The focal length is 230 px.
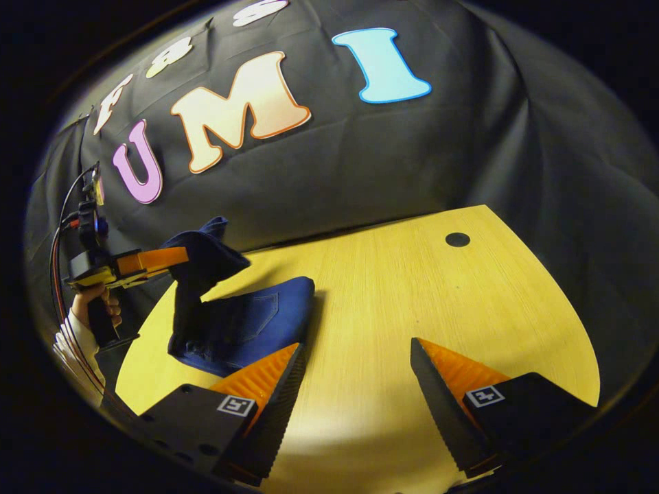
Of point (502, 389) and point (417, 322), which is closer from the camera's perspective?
point (502, 389)

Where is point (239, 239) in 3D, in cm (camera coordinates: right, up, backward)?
(-27.3, 2.6, -63.3)

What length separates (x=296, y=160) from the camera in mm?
479

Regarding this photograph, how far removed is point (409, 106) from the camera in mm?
374

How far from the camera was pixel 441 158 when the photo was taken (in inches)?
17.26

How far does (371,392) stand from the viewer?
0.821 ft

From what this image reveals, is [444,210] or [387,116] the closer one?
[387,116]

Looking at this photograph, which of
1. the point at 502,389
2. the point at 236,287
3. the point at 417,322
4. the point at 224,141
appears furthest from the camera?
the point at 236,287

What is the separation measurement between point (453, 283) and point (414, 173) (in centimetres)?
29.8

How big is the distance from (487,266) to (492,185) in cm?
28.9

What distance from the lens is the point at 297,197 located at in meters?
0.538

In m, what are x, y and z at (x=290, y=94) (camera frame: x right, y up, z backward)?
(-0.101, 0.393, -0.382)

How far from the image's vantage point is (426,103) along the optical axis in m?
0.363

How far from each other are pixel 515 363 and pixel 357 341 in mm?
274

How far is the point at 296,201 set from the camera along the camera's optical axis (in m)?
0.544

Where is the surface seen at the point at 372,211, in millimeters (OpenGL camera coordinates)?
(108, 103, -549)

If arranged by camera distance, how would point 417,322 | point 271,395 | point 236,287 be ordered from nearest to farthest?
point 271,395 → point 417,322 → point 236,287

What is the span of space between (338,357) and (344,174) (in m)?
0.433

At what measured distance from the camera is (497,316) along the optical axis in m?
0.282

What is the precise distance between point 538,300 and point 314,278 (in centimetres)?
50.5

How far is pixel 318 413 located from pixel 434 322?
256mm

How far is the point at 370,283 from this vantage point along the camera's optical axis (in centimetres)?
46.4

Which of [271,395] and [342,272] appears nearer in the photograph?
[271,395]
